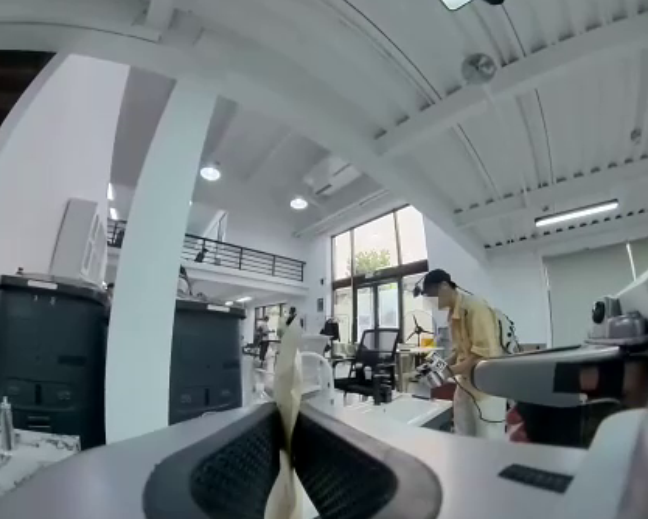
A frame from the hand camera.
distance from camera to the spot at (411, 95):
1.62 meters
measured depth of the spot at (395, 344):
2.16 meters
the spot at (324, 98) depth:
1.58 meters
